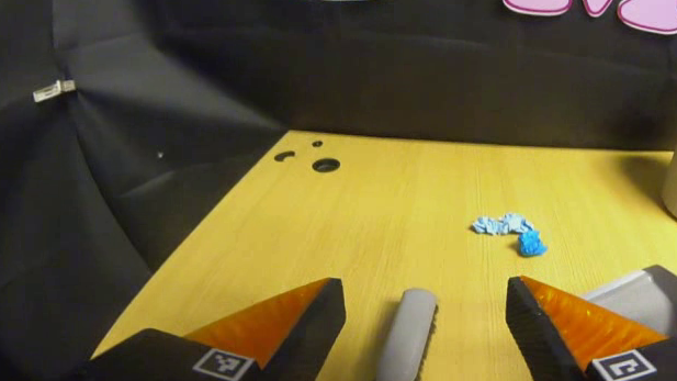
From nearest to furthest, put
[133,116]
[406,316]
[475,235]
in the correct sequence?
1. [406,316]
2. [475,235]
3. [133,116]

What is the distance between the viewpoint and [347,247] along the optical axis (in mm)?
477

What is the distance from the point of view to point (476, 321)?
34.9 centimetres

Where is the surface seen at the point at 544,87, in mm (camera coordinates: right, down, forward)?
(368, -204, 525)

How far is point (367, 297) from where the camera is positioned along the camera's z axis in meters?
0.40

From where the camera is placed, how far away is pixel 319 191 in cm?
59.3

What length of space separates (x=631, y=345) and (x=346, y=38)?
2.023 feet

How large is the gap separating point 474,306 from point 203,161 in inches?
24.65

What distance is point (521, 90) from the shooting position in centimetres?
54.4

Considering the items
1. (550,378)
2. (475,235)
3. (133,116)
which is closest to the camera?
(550,378)

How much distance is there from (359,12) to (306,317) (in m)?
0.56

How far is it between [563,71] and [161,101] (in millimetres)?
796

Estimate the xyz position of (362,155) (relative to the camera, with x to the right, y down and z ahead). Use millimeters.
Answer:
(47, -78, 688)

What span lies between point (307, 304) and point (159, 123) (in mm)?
673

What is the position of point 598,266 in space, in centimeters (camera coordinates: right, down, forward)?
(33.3, 13.7, 37.0)

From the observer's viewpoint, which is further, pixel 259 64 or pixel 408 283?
pixel 259 64

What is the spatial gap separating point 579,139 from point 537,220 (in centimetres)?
26.9

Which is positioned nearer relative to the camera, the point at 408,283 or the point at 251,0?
the point at 408,283

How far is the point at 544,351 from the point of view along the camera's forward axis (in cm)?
9.2

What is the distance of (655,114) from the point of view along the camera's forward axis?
47.5 cm

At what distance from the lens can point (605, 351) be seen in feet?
0.24

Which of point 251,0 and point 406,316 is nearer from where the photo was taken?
point 406,316

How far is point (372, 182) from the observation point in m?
0.60
